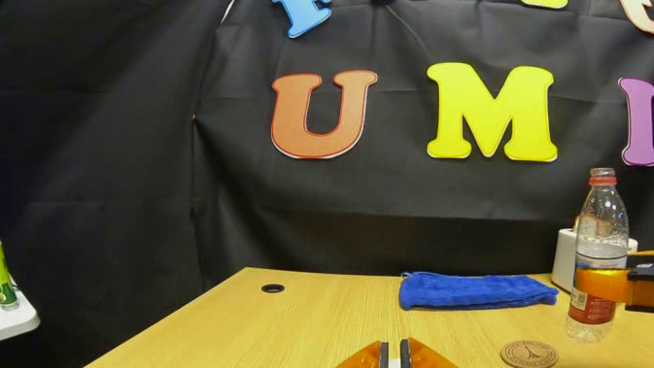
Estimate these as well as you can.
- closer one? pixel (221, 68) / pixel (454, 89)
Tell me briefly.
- Pixel (454, 89) is closest.
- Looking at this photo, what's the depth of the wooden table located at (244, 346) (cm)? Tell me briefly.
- 40.8 centimetres.
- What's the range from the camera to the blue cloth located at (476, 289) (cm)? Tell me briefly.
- I'd say 54.7 centimetres.
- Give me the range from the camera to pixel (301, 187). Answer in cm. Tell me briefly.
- Its depth is about 84.6 centimetres.
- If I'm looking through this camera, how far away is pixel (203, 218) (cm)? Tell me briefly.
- That's 93.2 centimetres.
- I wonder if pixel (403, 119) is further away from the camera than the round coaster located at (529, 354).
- yes
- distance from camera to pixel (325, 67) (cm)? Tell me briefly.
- The depth is 90.5 centimetres.
